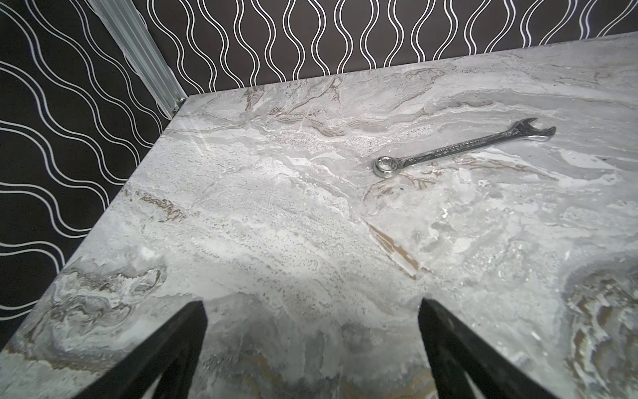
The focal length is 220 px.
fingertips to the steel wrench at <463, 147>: 21.3 cm
